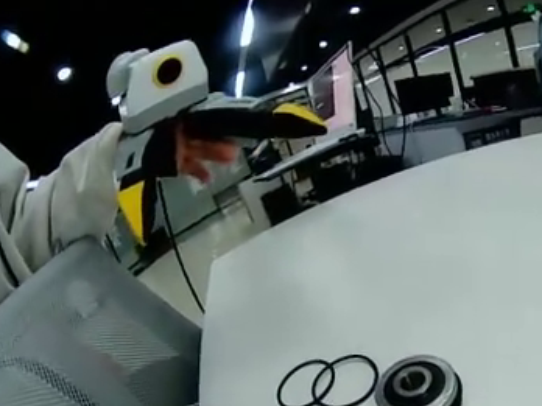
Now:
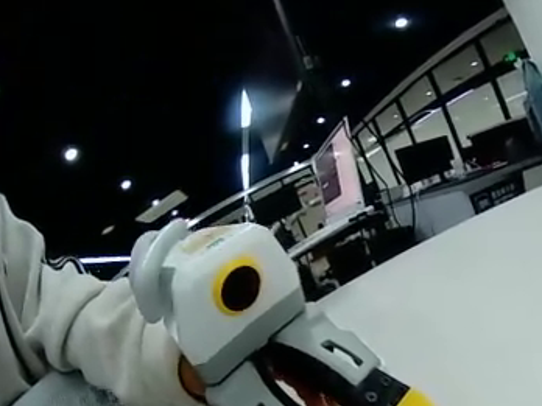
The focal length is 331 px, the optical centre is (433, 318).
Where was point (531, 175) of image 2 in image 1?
[529, 123]
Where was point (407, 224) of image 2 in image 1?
[396, 153]
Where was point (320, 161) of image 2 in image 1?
[316, 83]
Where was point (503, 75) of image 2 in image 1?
[518, 24]
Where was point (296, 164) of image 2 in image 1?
[292, 85]
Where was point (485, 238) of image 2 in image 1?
[472, 173]
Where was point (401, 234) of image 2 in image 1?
[388, 161]
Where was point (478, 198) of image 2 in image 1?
[472, 137]
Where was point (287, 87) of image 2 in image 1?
[294, 8]
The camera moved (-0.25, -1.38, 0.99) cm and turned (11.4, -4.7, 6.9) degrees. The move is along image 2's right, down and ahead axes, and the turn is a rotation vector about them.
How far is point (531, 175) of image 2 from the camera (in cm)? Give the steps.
Match in image 1: (529, 123)
Lens distortion: too large to triangulate
Estimated depth ≈ 222.6 cm
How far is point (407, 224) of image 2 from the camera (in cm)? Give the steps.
Match in image 1: (396, 153)
Lens distortion: too large to triangulate
Estimated depth ≈ 269.2 cm
